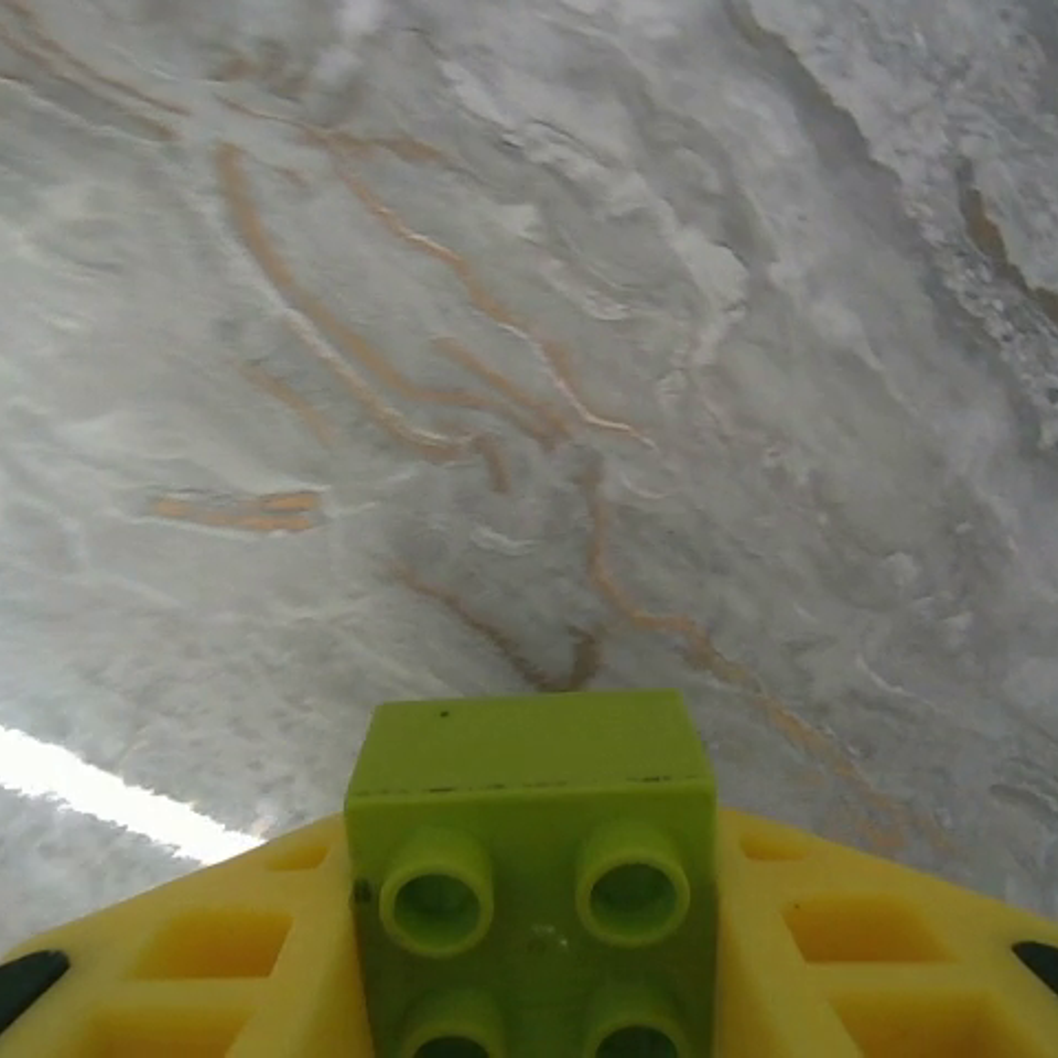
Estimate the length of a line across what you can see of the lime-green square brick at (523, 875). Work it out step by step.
Actual size ~ 3.0 cm
Endpoints: (353, 875), (715, 875)
Apparent size = 715 - 353 = 362 px
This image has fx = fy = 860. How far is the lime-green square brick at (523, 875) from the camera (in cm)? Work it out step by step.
Depth = focal length * actual size / apparent size = 860 * 3.0 / 362 = 7.1 cm
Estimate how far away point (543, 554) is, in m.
0.121
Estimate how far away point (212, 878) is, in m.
0.072
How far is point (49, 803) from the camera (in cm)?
11.9
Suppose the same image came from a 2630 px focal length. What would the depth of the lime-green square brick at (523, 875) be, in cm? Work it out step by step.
Depth = focal length * actual size / apparent size = 2630 * 3.0 / 362 = 21.8 cm
